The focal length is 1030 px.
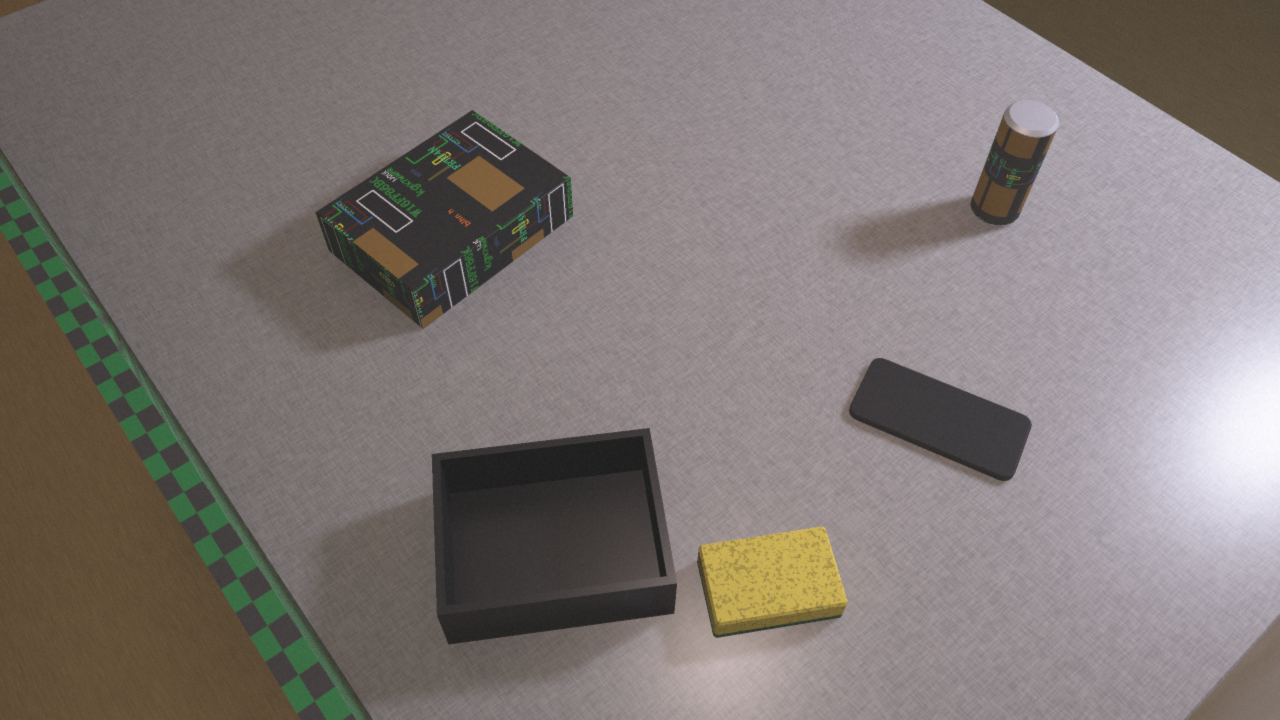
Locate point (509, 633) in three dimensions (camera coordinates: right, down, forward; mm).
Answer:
(-106, 222, 838)

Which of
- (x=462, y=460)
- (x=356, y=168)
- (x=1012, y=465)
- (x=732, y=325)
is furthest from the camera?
(x=356, y=168)

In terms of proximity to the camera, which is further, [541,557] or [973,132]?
[973,132]

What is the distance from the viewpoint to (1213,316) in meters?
1.043

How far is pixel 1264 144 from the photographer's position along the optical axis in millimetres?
2354

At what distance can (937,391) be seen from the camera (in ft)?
3.206

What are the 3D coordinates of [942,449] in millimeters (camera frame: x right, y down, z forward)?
(275, 81, 940)

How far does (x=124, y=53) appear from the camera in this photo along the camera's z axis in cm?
127.1

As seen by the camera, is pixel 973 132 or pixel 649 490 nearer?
pixel 649 490

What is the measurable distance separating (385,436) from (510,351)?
0.146 metres

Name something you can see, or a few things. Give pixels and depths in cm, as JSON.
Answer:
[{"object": "phone", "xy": [941, 418], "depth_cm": 95.9}, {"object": "sponge", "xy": [770, 582], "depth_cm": 84.1}]

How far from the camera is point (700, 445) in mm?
950

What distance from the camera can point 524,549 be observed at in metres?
0.885

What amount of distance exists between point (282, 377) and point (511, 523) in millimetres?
278

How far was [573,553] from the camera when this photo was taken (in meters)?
0.883

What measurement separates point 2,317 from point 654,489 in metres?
1.745

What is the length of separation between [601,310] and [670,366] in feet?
0.318

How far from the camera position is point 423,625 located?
848 millimetres
